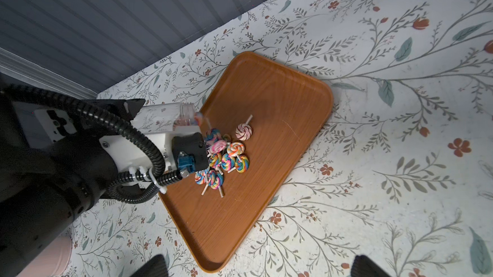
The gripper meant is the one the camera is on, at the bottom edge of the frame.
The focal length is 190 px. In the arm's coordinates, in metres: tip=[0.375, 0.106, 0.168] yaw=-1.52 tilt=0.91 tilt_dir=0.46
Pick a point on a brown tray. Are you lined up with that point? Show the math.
Brown tray: pixel (263, 110)
Going straight down, the gripper lands at: (322, 247)
Offset right in the picture ≈ -0.071 m
Offset up in the picture ≈ 0.189 m
Picture right, in the arm's axes = (cos(yaw), sin(yaw)) = (cos(-1.52), sin(-1.52)) = (0.051, -0.999)
Picture up, in the arm's axes = (-sin(yaw), cos(yaw)) = (0.999, 0.051)
Move = offset right × picture right + offset up × picture up = -0.071 × (0.051, -0.999) + 0.189 × (0.999, 0.051) = (0.185, 0.081) m
Target = tip + move = (0.375, 0.106) + (0.185, 0.081) = (0.560, 0.187) m
Length of the move = √(0.185² + 0.081²) = 0.202 m
Lined up (within 0.02 m)? 0.202 ≥ 0.02, so no
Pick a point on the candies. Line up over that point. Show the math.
Candies: pixel (225, 156)
Going straight down, the gripper lands at: (322, 247)
Offset right in the picture ≈ -0.136 m
Offset up in the picture ≈ 0.122 m
Picture right, in the arm's axes = (cos(yaw), sin(yaw)) = (cos(-1.52), sin(-1.52)) = (0.051, -0.999)
Picture up, in the arm's axes = (-sin(yaw), cos(yaw)) = (0.999, 0.051)
Move = offset right × picture right + offset up × picture up = -0.136 × (0.051, -0.999) + 0.122 × (0.999, 0.051) = (0.115, 0.142) m
Target = tip + move = (0.375, 0.106) + (0.115, 0.142) = (0.490, 0.248) m
Length of the move = √(0.115² + 0.142²) = 0.183 m
Lined up before moving (within 0.02 m)? 0.183 ≥ 0.02, so no
